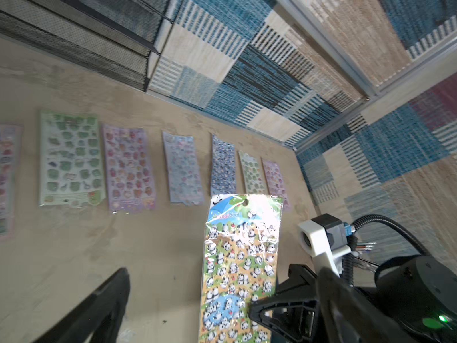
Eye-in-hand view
Question: How much farther forward along the tool axis is the panda sticker sheet at pixel (244, 218) than the fingertips, in cm? Digits only.
Answer: 11.0

Question: Does the end effector have to travel left to line up with the panda sticker sheet at pixel (244, 218)? (Y/N)
Answer: N

